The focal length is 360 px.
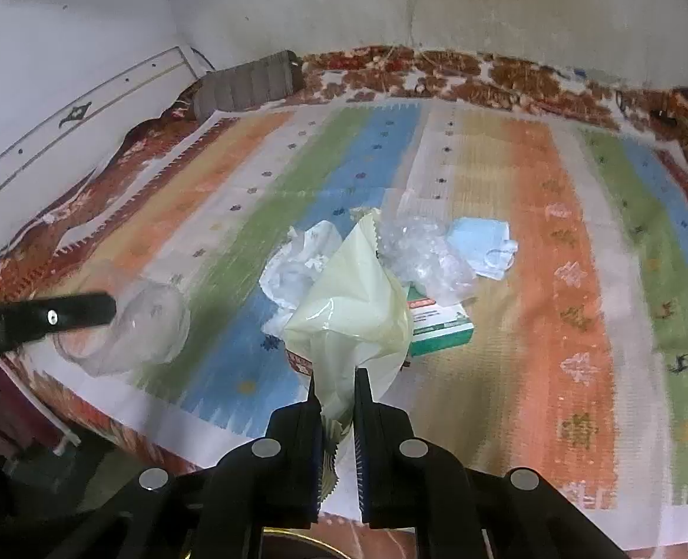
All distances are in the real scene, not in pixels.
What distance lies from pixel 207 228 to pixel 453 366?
1.461ft

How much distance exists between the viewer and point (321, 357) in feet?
0.40

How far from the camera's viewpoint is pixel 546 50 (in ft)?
2.72

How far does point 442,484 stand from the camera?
65mm

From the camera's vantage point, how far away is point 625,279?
37.1 cm

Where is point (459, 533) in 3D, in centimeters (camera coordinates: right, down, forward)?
(2.1, 4.6, 5.1)

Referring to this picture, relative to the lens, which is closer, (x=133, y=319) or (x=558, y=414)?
(x=133, y=319)

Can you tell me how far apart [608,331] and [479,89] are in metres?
0.77

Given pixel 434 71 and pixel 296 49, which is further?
pixel 296 49

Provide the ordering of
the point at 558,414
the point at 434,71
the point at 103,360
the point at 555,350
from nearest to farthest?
the point at 103,360
the point at 558,414
the point at 555,350
the point at 434,71

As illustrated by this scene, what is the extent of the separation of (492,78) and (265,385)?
39.39 inches

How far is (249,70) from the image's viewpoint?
1079mm

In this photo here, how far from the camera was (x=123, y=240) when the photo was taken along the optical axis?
59.8 centimetres

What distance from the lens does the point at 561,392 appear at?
295 millimetres

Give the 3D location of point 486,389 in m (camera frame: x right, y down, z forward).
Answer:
(0.134, 0.102, 0.311)

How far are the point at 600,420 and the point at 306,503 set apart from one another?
13.19 inches

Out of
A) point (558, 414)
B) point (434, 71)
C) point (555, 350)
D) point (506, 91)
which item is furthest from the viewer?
point (434, 71)

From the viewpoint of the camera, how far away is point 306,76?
1078 mm

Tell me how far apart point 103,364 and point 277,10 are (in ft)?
4.48

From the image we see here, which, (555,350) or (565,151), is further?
(565,151)

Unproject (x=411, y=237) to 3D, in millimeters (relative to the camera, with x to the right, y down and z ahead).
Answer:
(69, -44, 366)

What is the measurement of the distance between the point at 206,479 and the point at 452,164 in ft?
2.06

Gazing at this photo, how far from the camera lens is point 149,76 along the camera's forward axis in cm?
111.0
